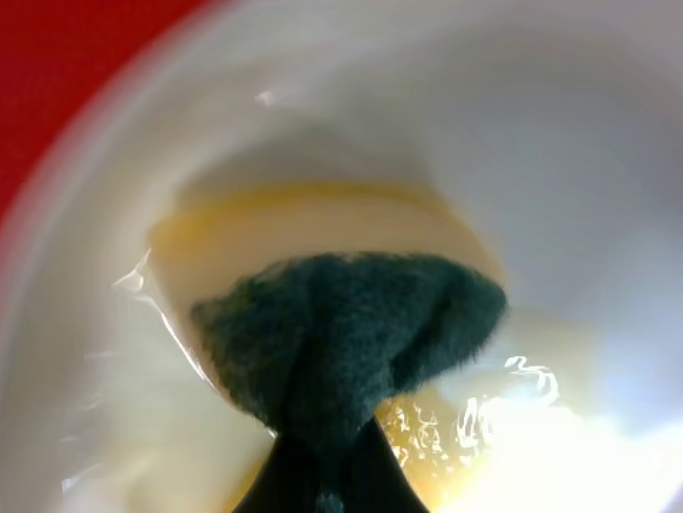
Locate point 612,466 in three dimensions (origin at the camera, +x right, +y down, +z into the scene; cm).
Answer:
(7.1, 5.5, 12.1)

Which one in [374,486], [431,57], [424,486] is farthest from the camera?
[424,486]

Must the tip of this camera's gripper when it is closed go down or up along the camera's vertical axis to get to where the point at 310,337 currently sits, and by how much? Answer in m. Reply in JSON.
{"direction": "up", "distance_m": 0.018}

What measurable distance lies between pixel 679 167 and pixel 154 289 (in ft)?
0.363

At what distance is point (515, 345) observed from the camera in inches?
4.05

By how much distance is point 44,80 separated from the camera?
0.239 ft

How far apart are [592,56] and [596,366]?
69 millimetres

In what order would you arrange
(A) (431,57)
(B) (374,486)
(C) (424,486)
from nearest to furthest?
(B) (374,486), (A) (431,57), (C) (424,486)

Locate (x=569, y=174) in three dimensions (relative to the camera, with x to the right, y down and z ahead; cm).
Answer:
(4.6, -1.7, 9.3)

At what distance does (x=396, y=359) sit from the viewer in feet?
0.314

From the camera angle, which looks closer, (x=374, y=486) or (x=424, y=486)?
(x=374, y=486)

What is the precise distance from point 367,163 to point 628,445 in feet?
0.336

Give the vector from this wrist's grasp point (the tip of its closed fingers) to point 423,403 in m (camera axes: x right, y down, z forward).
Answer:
(0.020, -0.001, 0.007)

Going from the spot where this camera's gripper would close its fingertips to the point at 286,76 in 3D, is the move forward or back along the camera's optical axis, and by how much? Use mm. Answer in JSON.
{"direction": "back", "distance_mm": 18}

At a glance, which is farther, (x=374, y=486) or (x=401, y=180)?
(x=401, y=180)

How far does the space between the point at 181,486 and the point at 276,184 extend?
0.067 metres

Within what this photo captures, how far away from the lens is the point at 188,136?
0.253 feet

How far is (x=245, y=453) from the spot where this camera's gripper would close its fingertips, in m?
0.020

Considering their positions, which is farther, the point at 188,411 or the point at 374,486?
the point at 188,411

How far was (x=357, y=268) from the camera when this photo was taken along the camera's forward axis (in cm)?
8.9

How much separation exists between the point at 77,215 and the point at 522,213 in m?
0.083

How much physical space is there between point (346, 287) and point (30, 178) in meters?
0.057

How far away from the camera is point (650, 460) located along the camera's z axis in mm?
124

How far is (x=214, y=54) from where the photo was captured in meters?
0.075

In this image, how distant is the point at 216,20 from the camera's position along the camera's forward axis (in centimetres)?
7.5

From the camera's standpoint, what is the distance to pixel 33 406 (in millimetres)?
84

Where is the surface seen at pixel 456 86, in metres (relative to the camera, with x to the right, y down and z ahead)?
(0.021, -0.031, 0.084)
